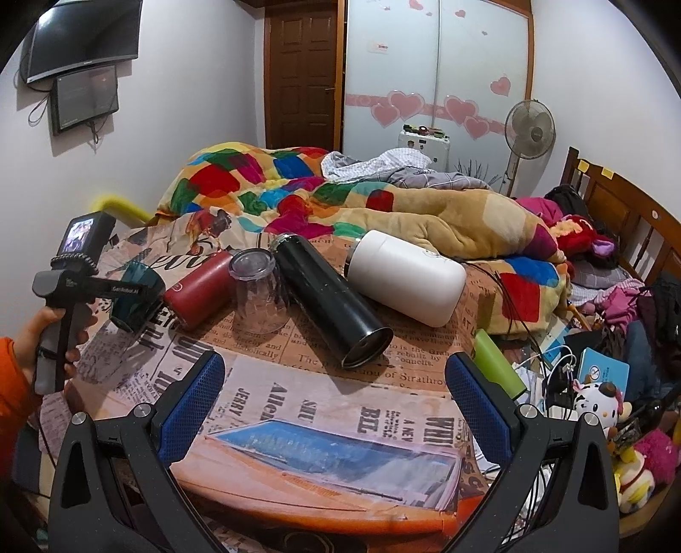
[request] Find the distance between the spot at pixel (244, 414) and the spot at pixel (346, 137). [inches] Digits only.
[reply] 83.3
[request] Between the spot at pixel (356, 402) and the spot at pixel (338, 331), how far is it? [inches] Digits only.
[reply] 3.0
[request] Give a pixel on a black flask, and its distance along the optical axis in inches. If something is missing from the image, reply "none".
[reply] (332, 298), 10.5 inches
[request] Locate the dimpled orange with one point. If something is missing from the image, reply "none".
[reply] none
